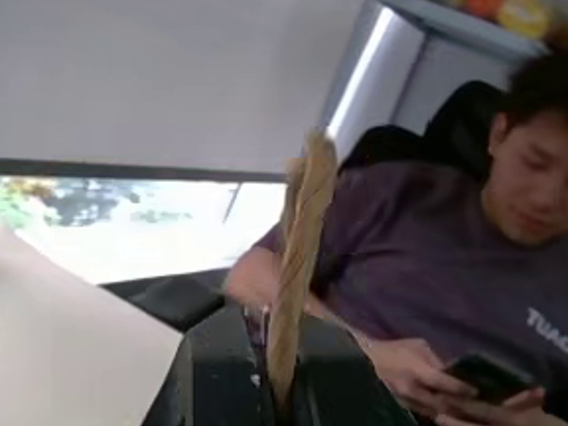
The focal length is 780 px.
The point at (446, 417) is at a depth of 90.7 cm.
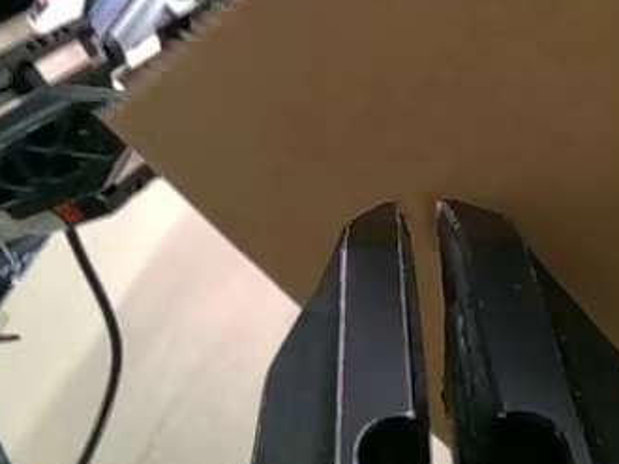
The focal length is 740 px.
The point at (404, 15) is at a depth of 8.7 cm.
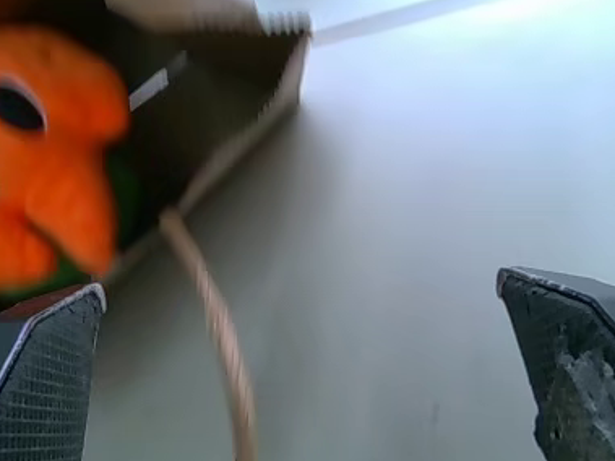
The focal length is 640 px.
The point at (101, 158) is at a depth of 21.2 cm.
